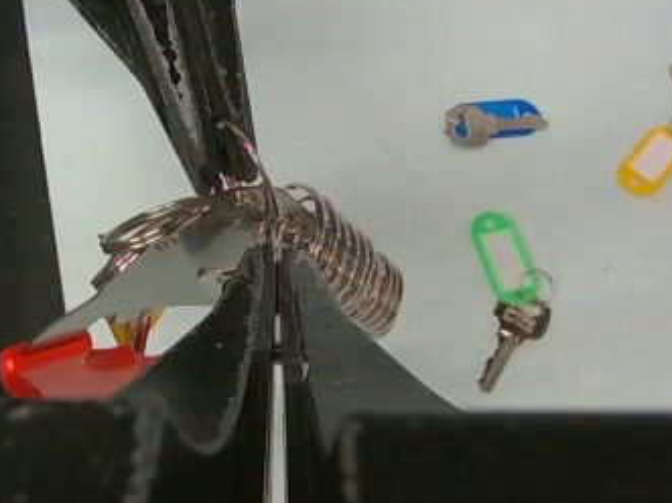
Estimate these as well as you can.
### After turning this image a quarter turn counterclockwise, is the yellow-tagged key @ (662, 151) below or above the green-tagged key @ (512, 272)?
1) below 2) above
2) above

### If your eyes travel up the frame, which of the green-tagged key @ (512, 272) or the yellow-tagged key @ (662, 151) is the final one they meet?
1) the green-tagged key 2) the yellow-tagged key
2) the yellow-tagged key

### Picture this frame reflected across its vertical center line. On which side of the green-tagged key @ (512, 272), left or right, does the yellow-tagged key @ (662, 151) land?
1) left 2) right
1) left

